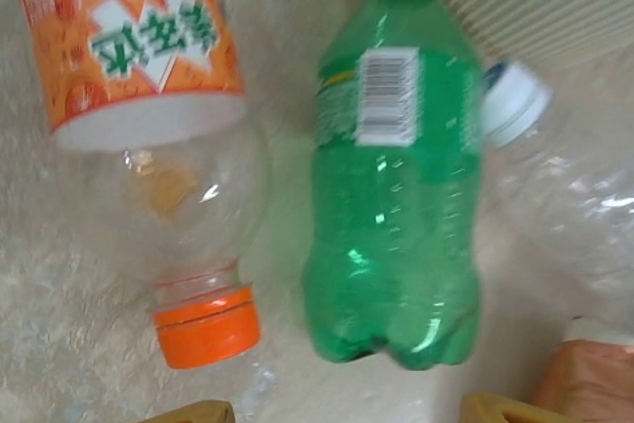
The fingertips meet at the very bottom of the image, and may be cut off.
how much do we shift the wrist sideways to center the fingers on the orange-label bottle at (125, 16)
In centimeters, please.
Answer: 6 centimeters to the left
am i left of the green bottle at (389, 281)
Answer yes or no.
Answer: yes
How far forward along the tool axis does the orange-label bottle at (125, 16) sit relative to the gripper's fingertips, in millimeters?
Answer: around 71 millimeters
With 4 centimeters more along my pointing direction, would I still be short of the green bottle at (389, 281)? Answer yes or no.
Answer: yes
